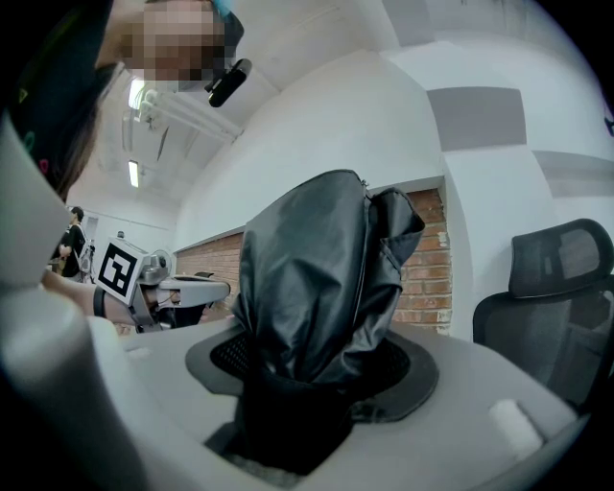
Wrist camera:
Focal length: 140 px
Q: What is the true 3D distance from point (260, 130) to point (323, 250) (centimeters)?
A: 157 cm.
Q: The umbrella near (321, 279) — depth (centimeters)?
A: 7 cm.
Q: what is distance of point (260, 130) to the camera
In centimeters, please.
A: 112 cm.
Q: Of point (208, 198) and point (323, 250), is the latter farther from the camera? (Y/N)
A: N.
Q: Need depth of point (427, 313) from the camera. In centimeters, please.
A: 44 cm.
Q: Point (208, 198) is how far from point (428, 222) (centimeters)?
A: 217 cm.
